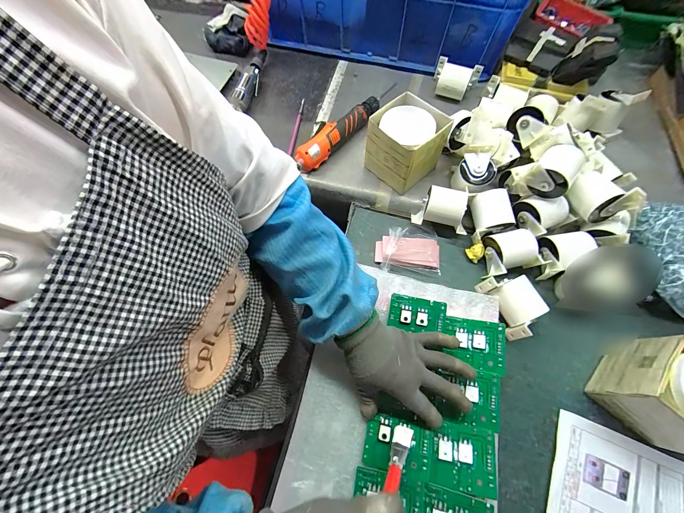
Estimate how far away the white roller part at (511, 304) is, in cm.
46.1
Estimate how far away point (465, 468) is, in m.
0.36
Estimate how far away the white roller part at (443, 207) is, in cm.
51.2
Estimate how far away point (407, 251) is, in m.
0.48
